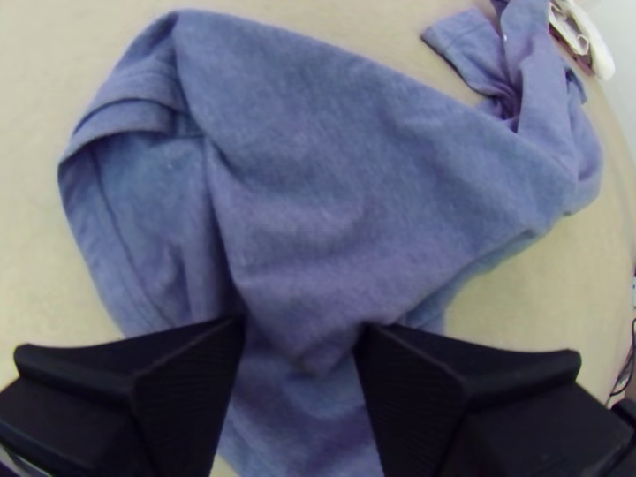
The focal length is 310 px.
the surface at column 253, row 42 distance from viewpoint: 10.2 cm
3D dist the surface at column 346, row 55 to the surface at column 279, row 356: 12.7 cm
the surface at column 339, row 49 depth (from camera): 11.1 cm
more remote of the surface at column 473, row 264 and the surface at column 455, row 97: the surface at column 455, row 97
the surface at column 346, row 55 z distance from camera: 11.2 cm
